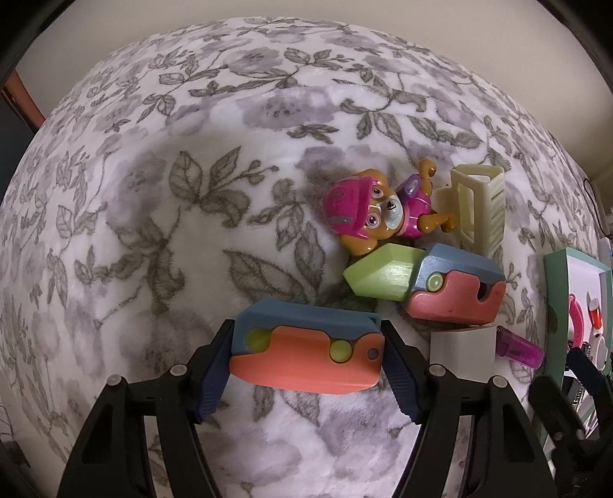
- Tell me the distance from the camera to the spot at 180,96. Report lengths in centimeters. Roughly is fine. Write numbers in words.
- Sixteen centimetres.
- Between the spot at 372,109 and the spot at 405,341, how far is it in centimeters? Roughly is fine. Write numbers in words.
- Eighteen centimetres.
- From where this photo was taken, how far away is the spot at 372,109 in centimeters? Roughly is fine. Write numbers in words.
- Sixteen centimetres.
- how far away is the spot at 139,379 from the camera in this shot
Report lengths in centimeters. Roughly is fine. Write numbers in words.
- Eleven centimetres.
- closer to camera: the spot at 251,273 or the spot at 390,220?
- The spot at 390,220.
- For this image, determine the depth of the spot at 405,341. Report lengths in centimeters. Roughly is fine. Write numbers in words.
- Twelve centimetres.
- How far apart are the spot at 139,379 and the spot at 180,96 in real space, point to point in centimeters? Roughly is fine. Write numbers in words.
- Twenty-four centimetres.
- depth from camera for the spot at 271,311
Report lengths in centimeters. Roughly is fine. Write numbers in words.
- Ten centimetres.
